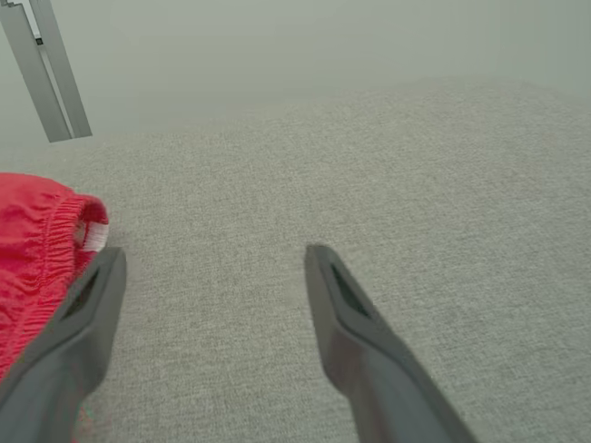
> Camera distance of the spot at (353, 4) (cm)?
~71.5 centimeters
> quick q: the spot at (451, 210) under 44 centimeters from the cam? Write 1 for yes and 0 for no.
1
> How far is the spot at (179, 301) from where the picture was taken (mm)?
~228 millimeters
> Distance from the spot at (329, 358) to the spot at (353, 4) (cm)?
~72.4 centimeters
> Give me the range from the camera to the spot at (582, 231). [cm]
~27.6 centimeters
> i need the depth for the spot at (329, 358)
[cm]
~9.0 centimeters
